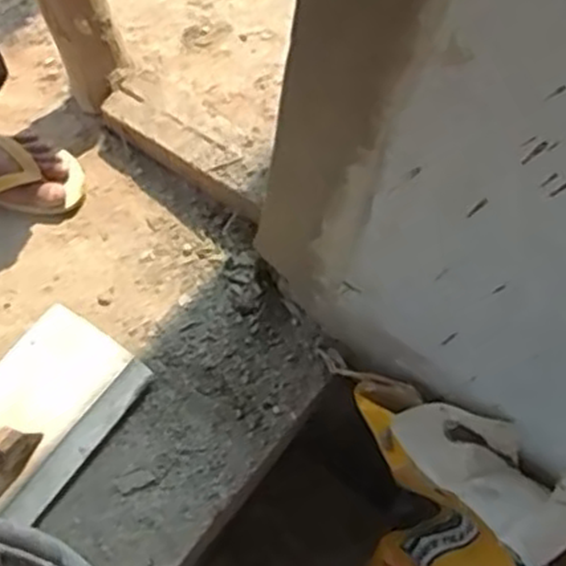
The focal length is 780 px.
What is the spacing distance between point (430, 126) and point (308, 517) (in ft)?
2.445

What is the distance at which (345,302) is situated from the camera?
85.5cm

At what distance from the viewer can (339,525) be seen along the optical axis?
115.2 cm

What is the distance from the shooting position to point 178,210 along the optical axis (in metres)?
1.018

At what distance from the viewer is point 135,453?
0.867 meters

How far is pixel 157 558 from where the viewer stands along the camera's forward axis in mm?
819

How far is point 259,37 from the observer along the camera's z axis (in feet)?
3.787

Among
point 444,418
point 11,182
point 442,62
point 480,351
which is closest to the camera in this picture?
point 442,62

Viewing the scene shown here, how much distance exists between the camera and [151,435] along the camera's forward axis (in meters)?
0.877

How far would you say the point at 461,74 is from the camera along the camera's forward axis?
1.714 ft

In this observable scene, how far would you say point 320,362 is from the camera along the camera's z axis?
93.0cm

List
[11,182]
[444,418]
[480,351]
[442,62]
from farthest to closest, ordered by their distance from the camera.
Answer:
[11,182] → [444,418] → [480,351] → [442,62]

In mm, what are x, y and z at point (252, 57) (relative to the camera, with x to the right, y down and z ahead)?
(-47, -328, 1139)

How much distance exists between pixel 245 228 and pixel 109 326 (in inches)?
8.49

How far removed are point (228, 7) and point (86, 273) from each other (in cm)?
49.4

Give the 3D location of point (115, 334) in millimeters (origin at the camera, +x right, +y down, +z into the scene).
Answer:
(-202, 62, 921)

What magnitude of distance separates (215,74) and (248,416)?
0.508 meters

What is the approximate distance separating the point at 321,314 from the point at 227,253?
0.154 meters

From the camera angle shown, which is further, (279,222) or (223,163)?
(223,163)

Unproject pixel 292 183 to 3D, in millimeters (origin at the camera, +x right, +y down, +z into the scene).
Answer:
(7, -95, 749)

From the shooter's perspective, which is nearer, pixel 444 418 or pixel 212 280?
pixel 444 418

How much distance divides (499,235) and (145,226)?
1.673 ft

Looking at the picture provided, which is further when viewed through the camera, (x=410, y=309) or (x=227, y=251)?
(x=227, y=251)
